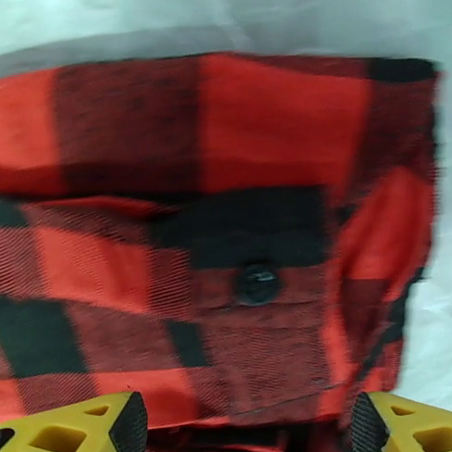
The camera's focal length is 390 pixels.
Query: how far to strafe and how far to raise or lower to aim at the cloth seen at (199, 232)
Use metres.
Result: 0.015 to the left; 0.035 up
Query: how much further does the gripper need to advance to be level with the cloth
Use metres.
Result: 0.030
